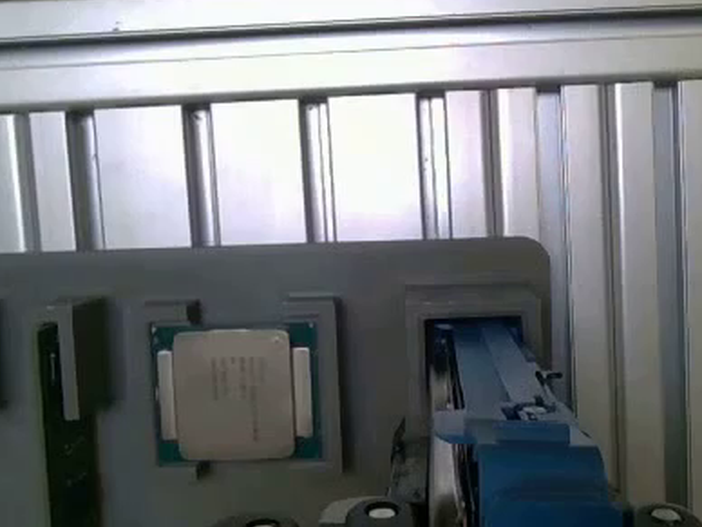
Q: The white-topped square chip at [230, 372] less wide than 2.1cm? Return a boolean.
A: false
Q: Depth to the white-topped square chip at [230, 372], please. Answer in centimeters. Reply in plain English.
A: In this image, the depth of the white-topped square chip at [230, 372] is roughly 22.2cm.
